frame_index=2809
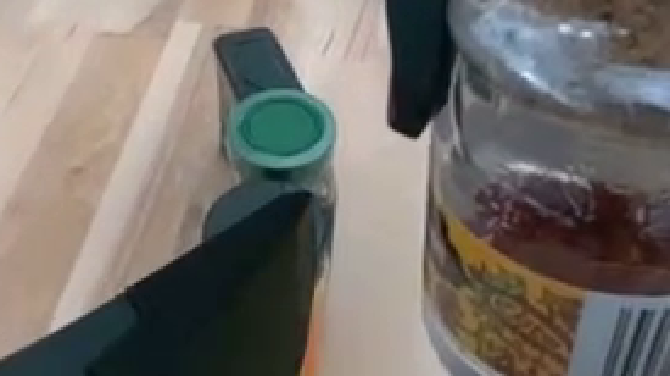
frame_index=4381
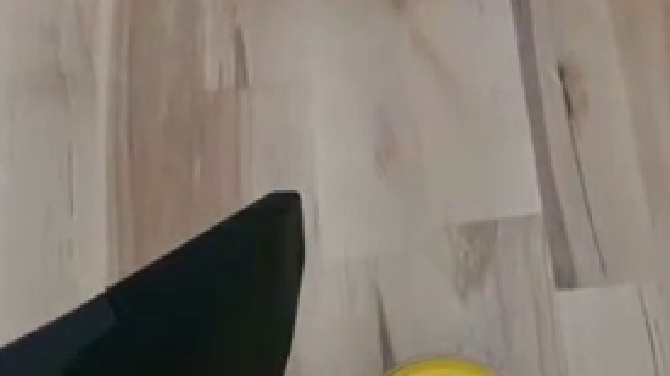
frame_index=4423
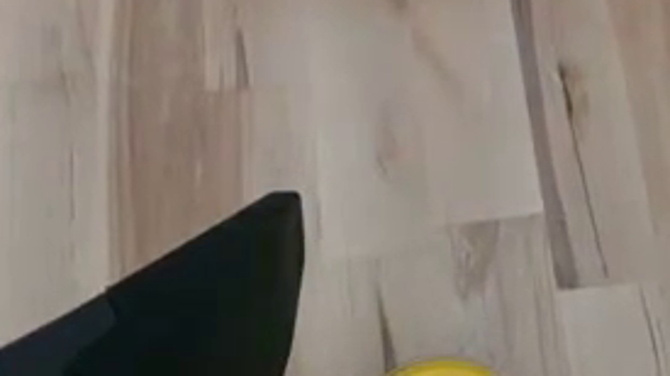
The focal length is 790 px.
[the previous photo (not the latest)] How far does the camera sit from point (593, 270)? 31.3 cm.
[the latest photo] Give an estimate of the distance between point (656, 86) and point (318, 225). 15.8 cm.
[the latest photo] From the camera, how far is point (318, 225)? 32.5 cm.
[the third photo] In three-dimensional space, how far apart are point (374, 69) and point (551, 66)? 7.8 cm.
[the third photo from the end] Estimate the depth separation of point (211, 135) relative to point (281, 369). 37.9 cm.
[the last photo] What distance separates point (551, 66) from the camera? 33.3 cm.
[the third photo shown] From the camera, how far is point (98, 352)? 6.9 cm.
